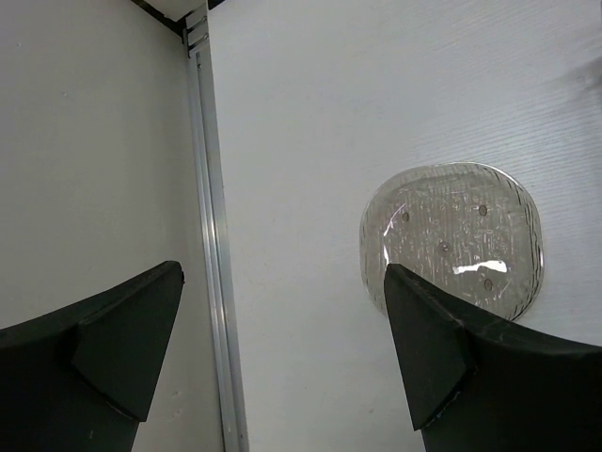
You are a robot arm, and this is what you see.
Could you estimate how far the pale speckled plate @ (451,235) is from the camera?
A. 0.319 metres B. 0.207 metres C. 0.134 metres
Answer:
A
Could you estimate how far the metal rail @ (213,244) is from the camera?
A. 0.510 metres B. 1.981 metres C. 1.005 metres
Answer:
A
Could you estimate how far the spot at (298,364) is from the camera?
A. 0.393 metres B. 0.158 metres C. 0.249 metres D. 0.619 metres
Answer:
A
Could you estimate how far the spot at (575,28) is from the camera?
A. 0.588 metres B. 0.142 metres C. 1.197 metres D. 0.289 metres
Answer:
D
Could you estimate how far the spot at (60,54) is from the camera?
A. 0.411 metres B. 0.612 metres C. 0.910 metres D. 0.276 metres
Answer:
A
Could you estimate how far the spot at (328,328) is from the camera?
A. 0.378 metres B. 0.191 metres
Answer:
A
